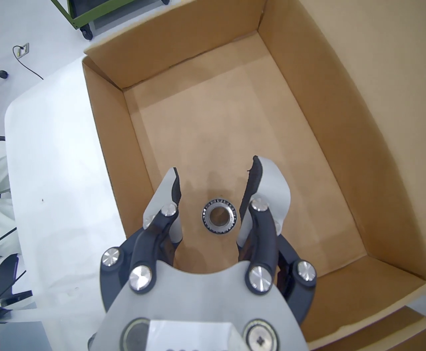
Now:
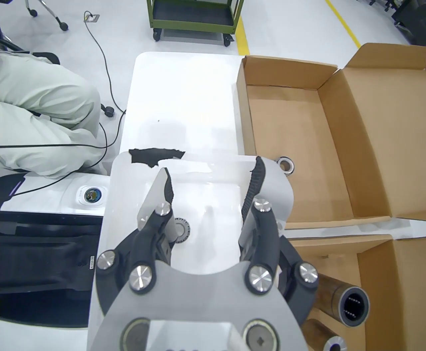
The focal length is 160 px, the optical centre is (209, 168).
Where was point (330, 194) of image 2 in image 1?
[318, 230]
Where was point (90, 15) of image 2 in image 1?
[21, 48]
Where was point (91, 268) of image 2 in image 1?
hidden
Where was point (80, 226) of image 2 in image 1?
hidden
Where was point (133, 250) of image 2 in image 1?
on the gripper
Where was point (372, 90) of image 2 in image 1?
out of view
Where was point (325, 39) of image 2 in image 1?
out of view
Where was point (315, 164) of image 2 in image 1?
hidden
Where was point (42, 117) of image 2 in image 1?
[4, 194]
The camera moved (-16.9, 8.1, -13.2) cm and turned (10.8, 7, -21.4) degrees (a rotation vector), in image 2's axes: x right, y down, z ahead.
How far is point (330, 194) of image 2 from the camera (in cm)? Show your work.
Same point in image 1: (318, 230)
Lens distortion: too large to triangulate
Depth by eye ≈ 28.9 cm
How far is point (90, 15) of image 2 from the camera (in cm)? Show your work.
Same point in image 1: (21, 48)
Lens distortion: too large to triangulate
Depth by eye ≈ 122.9 cm
